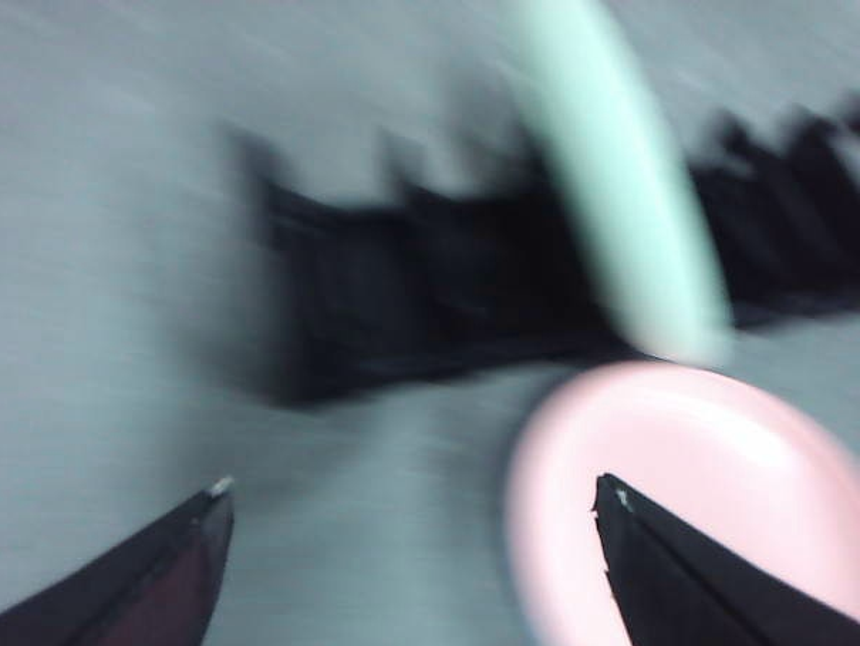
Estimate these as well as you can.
Does the end effector need a leftward or rightward shift to align with the pink plate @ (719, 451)?
Right

After a 14 in push forward along its pointing axis, is the end effector still shy of the pink plate?
No

